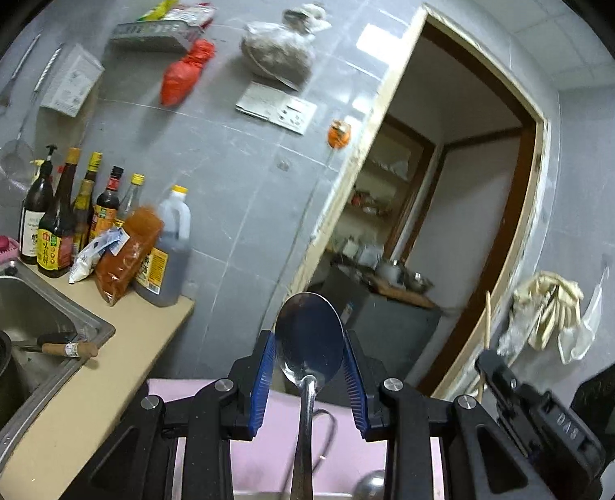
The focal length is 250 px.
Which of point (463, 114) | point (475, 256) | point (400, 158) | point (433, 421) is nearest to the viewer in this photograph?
point (433, 421)

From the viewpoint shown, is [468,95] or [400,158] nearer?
[468,95]

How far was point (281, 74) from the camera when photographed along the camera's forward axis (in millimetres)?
461

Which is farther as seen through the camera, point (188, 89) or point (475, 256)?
point (475, 256)

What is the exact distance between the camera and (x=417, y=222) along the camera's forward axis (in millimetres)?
1788

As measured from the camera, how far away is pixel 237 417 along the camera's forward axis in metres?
0.063

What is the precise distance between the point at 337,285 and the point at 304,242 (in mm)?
795

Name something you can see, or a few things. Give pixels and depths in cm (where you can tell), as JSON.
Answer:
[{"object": "steel sink", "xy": [23, 312]}, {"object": "doorway", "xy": [434, 219], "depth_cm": 160.8}, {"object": "counter", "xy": [100, 382]}, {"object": "steel spoon", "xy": [310, 345], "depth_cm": 11.1}]

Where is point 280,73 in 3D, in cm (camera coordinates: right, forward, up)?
(-5.9, 45.7, 39.7)

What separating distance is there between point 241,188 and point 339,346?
1.643 ft

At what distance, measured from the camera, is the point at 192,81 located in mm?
441

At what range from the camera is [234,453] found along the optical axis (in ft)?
0.690

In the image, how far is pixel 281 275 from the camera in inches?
23.45

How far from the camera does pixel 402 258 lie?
1.819 m

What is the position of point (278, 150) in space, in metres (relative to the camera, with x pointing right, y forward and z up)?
(-0.066, 0.542, 0.228)

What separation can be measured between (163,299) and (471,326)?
101.5cm

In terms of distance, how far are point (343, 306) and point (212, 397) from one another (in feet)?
3.781

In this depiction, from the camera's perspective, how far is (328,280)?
1.472m
